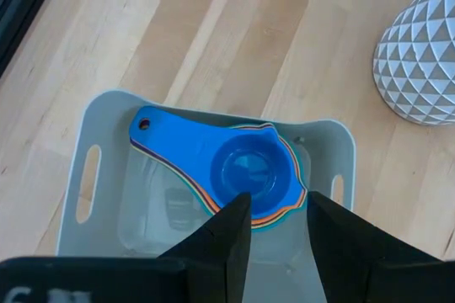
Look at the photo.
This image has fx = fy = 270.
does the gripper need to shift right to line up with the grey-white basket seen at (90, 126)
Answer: No.
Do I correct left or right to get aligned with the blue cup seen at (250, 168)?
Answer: left
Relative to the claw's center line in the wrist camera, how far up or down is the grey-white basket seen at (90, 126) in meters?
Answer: 0.009 up
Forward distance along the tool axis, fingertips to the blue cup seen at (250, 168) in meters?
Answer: 0.100
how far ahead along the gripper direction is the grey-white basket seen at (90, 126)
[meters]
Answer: 0.086
